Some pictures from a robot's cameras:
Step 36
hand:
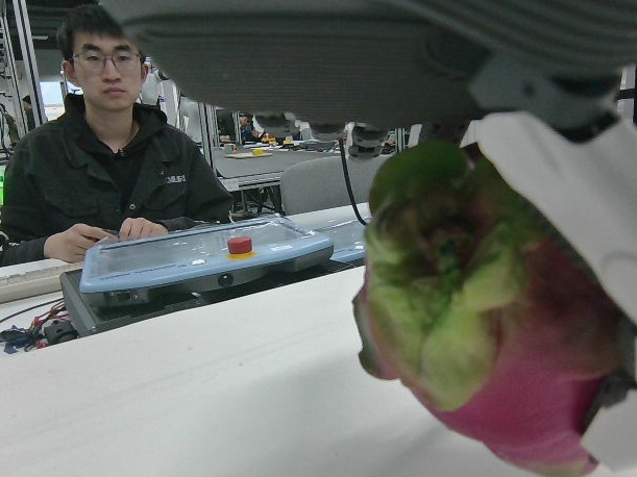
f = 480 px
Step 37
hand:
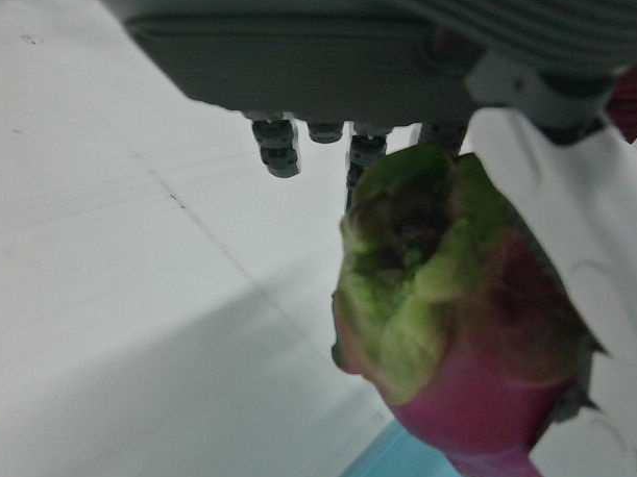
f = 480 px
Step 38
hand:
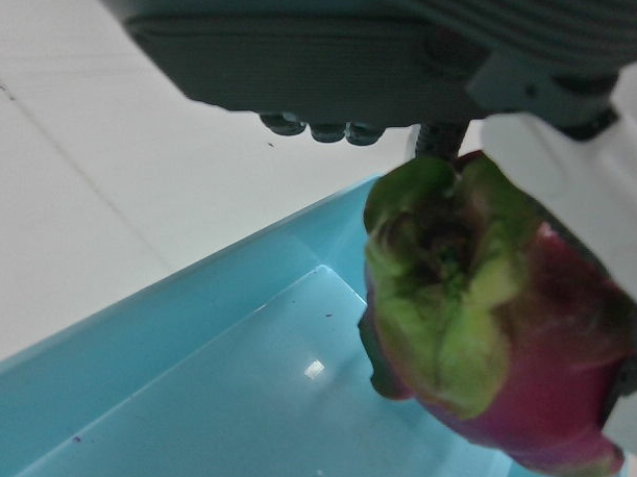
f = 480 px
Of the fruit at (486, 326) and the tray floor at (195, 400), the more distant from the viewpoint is the tray floor.
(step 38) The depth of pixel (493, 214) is 11 centimetres.
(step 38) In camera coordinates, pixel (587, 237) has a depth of 8 centimetres.
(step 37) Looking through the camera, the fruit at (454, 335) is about 11 centimetres away.
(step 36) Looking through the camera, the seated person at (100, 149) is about 120 centimetres away.
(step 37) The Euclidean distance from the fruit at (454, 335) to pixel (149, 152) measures 41 centimetres.
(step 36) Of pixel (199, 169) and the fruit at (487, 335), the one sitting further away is pixel (199, 169).
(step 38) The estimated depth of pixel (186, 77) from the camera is 9 centimetres.
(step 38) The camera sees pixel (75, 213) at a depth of 34 centimetres.
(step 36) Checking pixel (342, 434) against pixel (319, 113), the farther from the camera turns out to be pixel (342, 434).
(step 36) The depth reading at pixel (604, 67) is 7 centimetres.
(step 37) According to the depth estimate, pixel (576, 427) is 10 centimetres from the camera.
